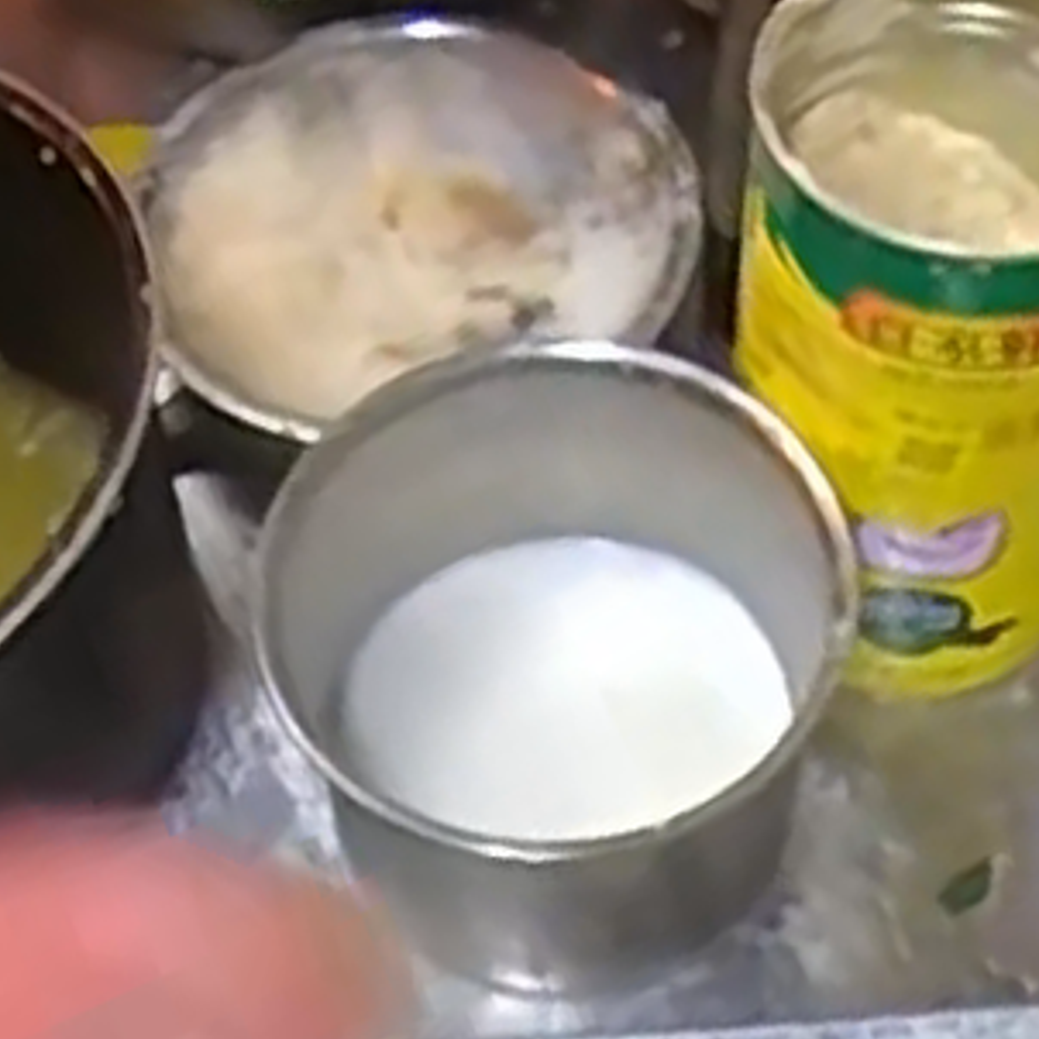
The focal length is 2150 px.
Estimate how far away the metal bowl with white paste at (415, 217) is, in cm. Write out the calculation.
Edges: (162, 327), (693, 152)
Physical span ≈ 17.7 cm
Apparent span = √((693 - 162)² + (327 - 152)²) = 559 px
Depth = focal length · physical span / apparent span = 2150 · 17.7 / 559 = 68.1 cm
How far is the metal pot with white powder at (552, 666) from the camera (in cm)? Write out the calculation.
Edges: (552, 341), (552, 995)
Physical span ≈ 17.0 cm
Apparent span = 995 - 341 = 654 px
Depth = focal length · physical span / apparent span = 2150 · 17.0 / 654 = 55.9 cm
